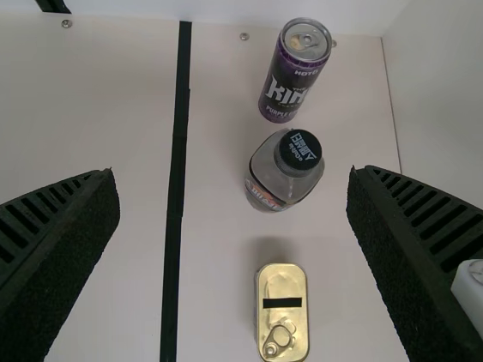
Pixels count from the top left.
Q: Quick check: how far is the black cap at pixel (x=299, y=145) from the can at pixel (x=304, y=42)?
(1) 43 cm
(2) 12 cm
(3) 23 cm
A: (2) 12 cm
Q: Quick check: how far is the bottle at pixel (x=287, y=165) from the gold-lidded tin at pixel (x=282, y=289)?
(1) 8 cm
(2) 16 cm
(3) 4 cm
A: (2) 16 cm
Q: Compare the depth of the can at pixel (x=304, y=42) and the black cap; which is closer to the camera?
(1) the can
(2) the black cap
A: (2) the black cap
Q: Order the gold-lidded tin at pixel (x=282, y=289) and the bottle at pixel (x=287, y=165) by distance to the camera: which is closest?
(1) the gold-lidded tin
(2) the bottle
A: (2) the bottle
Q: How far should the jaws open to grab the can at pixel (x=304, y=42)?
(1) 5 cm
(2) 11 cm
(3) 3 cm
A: (1) 5 cm
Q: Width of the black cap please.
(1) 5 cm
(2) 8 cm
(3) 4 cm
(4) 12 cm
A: (3) 4 cm
